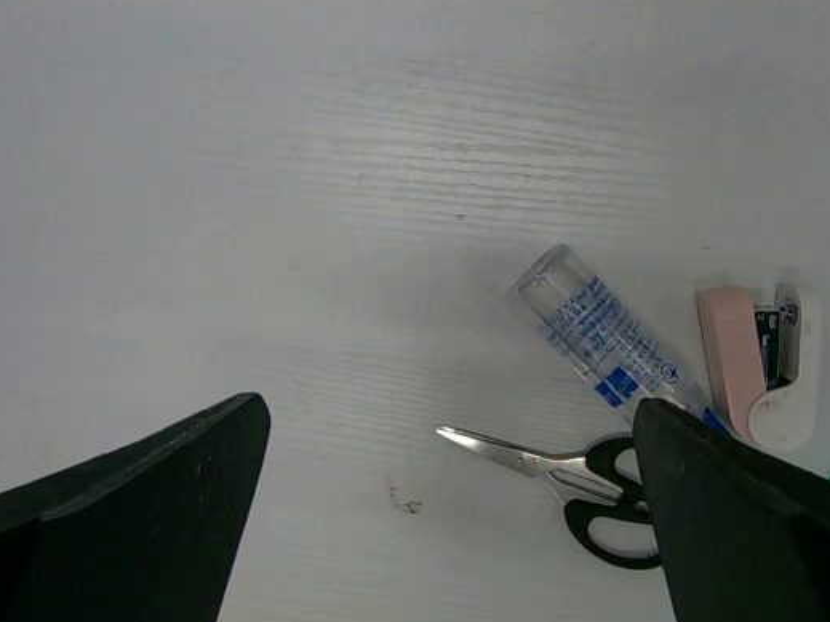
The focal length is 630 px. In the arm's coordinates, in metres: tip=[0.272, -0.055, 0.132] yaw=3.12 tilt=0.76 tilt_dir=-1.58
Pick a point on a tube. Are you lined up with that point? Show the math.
Tube: at (602, 334)
Going straight down, the gripper lands at: (466, 340)
Gap right in the image ~ 0.053 m
Gap up in the image ~ 0.006 m
Image right, in the arm's axes = (cos(yaw), sin(yaw)) = (cos(3.12), sin(3.12)) = (-1.000, 0.022)
Image up, in the arm's axes = (-sin(yaw), cos(yaw)) = (-0.022, -1.000)
Move = gap right * image right + gap up * image up = 0.053 * (-1.000, 0.022) + 0.006 * (-0.022, -1.000) = (-0.053, -0.005) m
New position = tip + move = (0.272, -0.055) + (-0.053, -0.005) = (0.219, -0.060) m
Length of the move = sqrt((-0.053)**2 + (-0.005)**2) = 0.053 m
Lined up (within 0.02 m)? 0.053 >= 0.02, so no
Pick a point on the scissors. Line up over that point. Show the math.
Scissors: at (558, 480)
Going straight down, the gripper lands at: (466, 340)
Gap right in the image ~ 0.041 m
Gap up in the image ~ -0.062 m
Image right, in the arm's axes = (cos(yaw), sin(yaw)) = (cos(3.12), sin(3.12)) = (-1.000, 0.022)
Image up, in the arm's axes = (-sin(yaw), cos(yaw)) = (-0.022, -1.000)
Move = gap right * image right + gap up * image up = 0.041 * (-1.000, 0.022) + (-0.062) * (-0.022, -1.000) = (-0.040, 0.063) m
New position = tip + move = (0.272, -0.055) + (-0.040, 0.063) = (0.232, 0.008) m
Length of the move = sqrt((-0.040)**2 + 0.063**2) = 0.075 m
Lined up before the move (within 0.02 m)? 0.075 >= 0.02, so no
